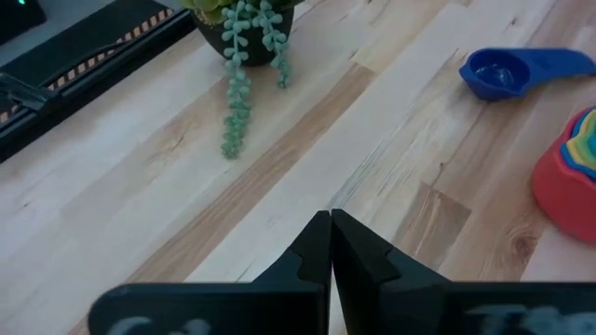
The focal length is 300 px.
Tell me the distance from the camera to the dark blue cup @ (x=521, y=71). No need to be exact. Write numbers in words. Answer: twenty-six centimetres
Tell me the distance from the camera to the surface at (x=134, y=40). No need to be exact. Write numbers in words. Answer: thirty-four centimetres
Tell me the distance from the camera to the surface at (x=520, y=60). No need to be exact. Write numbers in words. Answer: twenty-six centimetres
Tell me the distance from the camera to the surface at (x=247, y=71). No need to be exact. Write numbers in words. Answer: thirty-two centimetres
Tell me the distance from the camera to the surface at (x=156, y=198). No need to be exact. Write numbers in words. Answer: twenty-five centimetres
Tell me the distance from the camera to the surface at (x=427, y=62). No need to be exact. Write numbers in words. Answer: thirty centimetres
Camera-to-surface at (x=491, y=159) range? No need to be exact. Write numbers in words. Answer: twenty-four centimetres
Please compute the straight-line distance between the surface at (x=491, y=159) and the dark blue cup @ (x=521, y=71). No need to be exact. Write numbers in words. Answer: nine centimetres
